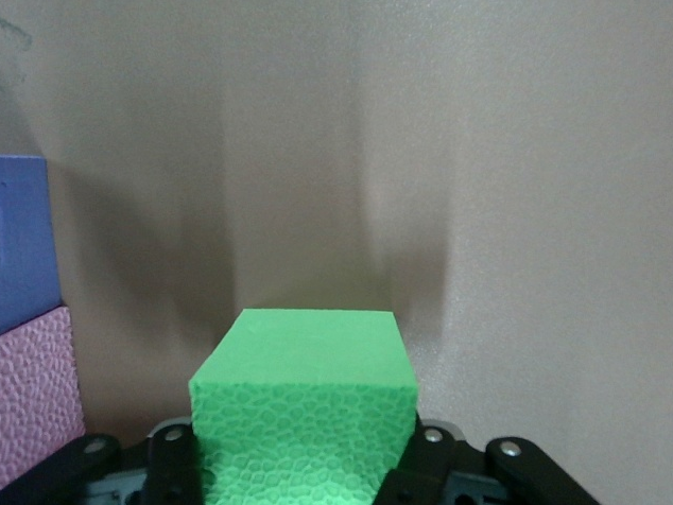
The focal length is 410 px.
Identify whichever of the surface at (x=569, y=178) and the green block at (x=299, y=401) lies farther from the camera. surface at (x=569, y=178)
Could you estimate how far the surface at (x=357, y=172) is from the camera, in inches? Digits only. 6.0
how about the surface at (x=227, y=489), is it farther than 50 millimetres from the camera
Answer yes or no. yes
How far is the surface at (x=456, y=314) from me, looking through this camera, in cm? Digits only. 16.2
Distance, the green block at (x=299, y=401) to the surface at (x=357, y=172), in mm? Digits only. 84
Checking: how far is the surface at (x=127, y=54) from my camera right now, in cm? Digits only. 14.8
